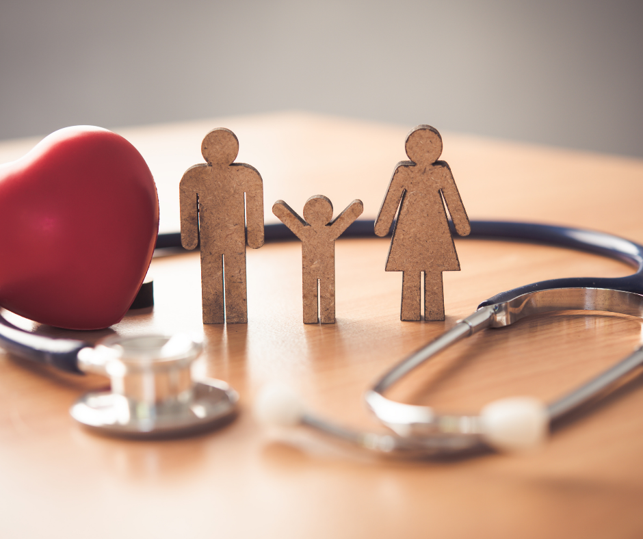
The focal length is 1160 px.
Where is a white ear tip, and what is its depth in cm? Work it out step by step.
Position in the image: (515, 423)
Opposite edges: (482, 425), (548, 422)
Size in pixels = sqrt((548 - 482)**2 + (425 - 422)**2) = 66 px
Physical size ~ 1.6 cm
Distance from the camera = focal length * physical size / size in pixels = 1160 * 1.6 / 66 = 28.1 cm
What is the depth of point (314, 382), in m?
0.328
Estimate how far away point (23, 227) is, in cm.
35.5
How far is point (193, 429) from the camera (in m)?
0.300
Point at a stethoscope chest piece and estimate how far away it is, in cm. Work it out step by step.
Position in the image: (152, 389)
Opposite edges: (81, 369), (237, 400)
Size in pixels = sqrt((237 - 81)**2 + (400 - 369)**2) = 159 px
Physical size ~ 4.1 cm
Distance from the camera = focal length * physical size / size in pixels = 1160 * 4.1 / 159 = 29.9 cm
